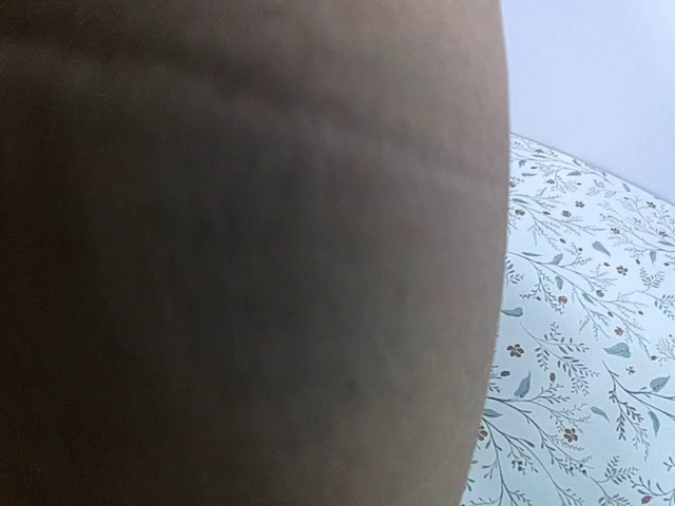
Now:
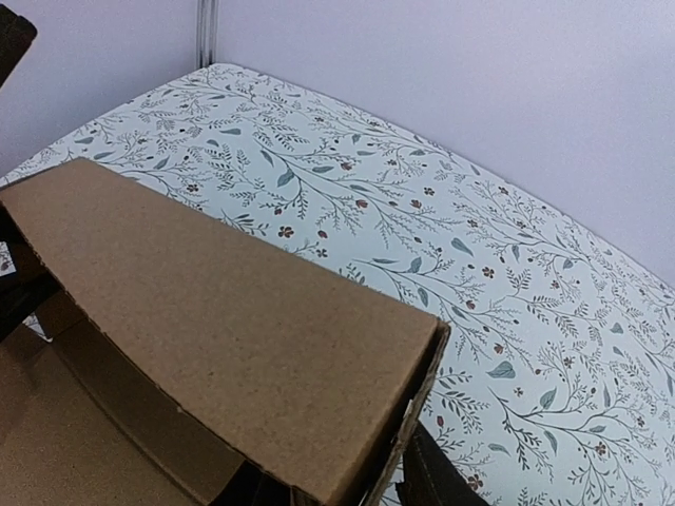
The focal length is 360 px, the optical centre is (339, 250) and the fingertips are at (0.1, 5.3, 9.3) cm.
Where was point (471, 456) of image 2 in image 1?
[573, 412]
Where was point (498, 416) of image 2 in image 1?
[606, 386]
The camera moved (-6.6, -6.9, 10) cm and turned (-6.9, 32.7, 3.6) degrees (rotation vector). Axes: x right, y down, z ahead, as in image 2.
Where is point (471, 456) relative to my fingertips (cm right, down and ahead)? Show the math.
Same point in image 1: (573, 412)
Lens distortion: too large to triangulate
Estimated depth ≈ 25.2 cm
Right of the camera ≈ 11.1 cm
Down from the camera ≈ 17.2 cm
From the fingertips = (right, down, depth) − fingertips = (11.1, 17.2, 25.2) − (0.1, 5.3, 9.3) = (11.0, 11.9, 15.9) cm
Between the fingers? no
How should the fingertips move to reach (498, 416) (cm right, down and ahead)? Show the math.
Same point in image 1: (606, 386)
Lens distortion: too large to triangulate
Estimated depth ≈ 28.0 cm
Right of the camera ≈ 14.4 cm
Down from the camera ≈ 15.0 cm
From the fingertips = (right, down, depth) − fingertips = (14.4, 15.0, 28.0) − (0.1, 5.3, 9.3) = (14.3, 9.7, 18.7) cm
Between the fingers? no
